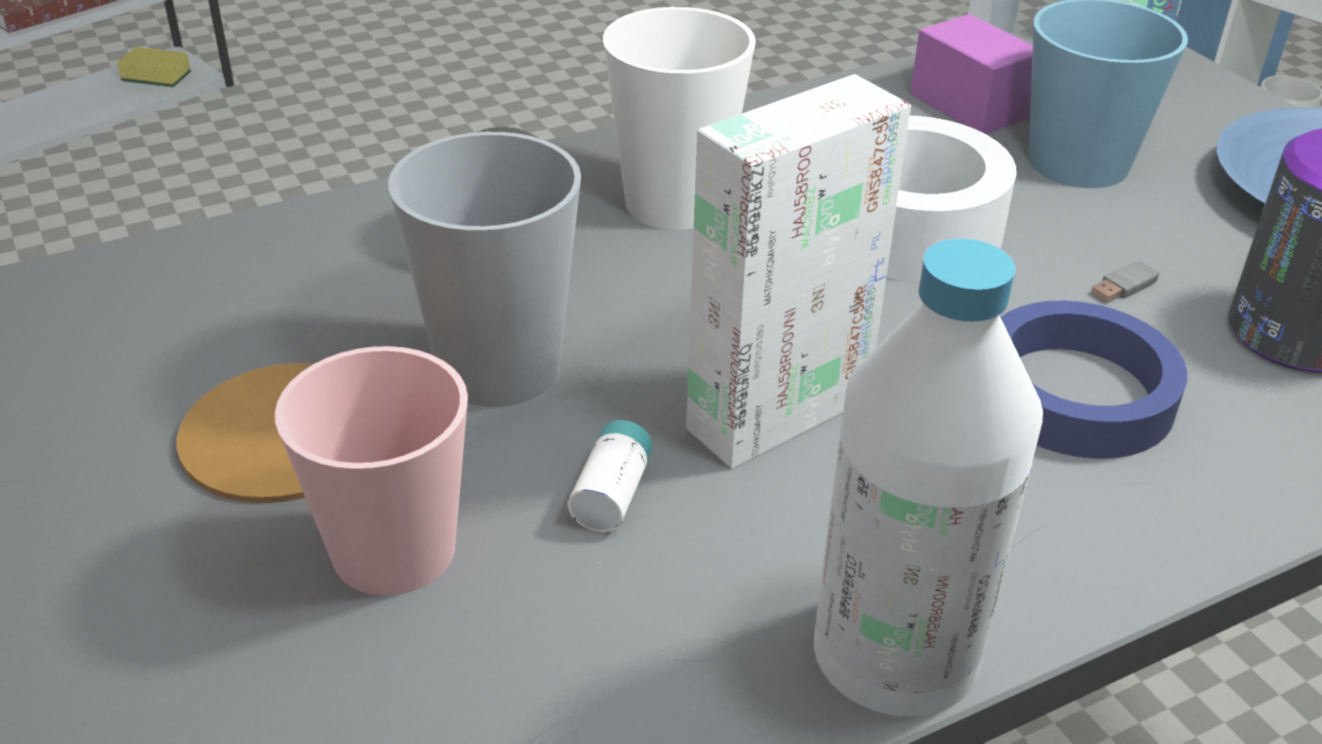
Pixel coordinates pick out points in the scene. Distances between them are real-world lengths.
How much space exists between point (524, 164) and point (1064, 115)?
0.358 meters

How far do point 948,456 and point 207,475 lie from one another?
1.184 feet

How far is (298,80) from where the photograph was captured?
8.411 feet

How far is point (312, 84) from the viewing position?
255.3 cm

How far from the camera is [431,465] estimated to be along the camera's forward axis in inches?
21.48

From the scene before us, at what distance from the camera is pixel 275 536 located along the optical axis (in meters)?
0.618

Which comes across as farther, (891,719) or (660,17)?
(660,17)

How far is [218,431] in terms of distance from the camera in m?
0.668

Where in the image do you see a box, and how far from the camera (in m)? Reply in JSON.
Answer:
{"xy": [789, 261], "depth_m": 0.601}

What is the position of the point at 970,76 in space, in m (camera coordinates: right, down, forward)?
(0.207, -0.197, 0.912)

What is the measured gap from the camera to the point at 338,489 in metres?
0.541

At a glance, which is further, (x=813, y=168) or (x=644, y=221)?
(x=644, y=221)

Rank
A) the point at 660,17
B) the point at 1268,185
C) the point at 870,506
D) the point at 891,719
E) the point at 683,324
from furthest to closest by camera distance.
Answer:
the point at 1268,185
the point at 660,17
the point at 683,324
the point at 891,719
the point at 870,506

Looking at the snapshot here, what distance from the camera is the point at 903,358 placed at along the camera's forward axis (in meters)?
0.466

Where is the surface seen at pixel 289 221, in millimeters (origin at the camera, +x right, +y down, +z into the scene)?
(-225, -91, 825)

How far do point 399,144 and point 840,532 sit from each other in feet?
6.532

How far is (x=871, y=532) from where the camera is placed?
1.624ft

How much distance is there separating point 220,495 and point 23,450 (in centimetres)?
10.7
